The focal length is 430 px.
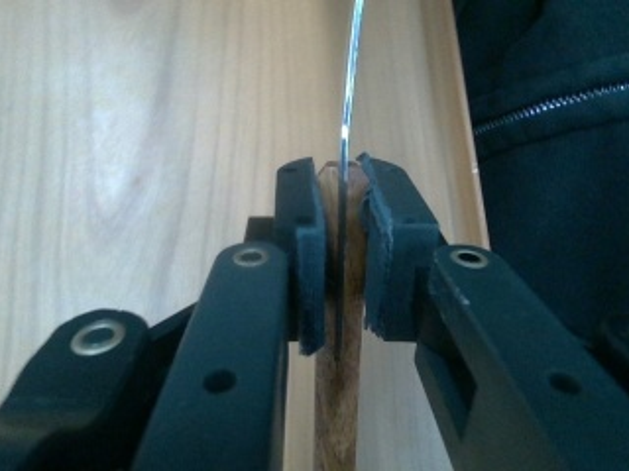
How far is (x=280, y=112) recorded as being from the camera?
0.581 feet

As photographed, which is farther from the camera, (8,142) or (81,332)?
(8,142)

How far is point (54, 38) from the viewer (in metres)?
0.17

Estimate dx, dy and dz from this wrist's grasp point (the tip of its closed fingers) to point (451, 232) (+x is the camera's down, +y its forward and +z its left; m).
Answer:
(0.003, 0.066, -0.053)

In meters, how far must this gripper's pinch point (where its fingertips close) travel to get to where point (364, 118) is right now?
0.09

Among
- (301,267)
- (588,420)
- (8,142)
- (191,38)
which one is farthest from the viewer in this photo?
(191,38)

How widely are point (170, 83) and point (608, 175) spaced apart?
17.7 cm

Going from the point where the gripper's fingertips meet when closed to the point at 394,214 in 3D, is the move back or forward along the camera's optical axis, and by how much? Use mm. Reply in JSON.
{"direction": "back", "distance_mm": 23}

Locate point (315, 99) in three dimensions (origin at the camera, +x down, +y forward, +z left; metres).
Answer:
(-0.058, 0.181, 0.000)

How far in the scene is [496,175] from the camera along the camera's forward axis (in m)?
0.19

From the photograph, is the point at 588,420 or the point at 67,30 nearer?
the point at 588,420

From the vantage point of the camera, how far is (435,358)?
0.08 metres

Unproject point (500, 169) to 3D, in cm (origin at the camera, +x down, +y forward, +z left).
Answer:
(-2.9, 19.0, -8.2)

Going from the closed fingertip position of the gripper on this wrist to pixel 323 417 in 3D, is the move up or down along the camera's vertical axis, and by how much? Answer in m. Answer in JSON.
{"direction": "down", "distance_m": 0.049}

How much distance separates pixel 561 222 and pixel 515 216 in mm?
17

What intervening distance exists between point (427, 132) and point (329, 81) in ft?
0.16

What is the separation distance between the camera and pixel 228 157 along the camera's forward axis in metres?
0.17

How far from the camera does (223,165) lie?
0.550 feet

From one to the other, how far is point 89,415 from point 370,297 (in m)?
0.06

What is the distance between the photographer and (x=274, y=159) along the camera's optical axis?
172mm

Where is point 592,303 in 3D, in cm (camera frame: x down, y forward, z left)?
(2.7, 17.0, -11.0)

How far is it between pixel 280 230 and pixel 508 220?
0.452 feet

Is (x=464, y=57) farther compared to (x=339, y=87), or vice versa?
(x=464, y=57)

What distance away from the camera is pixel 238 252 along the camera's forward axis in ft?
0.27

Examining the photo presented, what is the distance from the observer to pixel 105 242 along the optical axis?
15.4 centimetres

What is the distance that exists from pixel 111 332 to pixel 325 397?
57 mm

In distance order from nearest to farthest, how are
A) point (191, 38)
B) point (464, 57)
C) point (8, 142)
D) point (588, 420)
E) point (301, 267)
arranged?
point (588, 420) → point (301, 267) → point (8, 142) → point (191, 38) → point (464, 57)
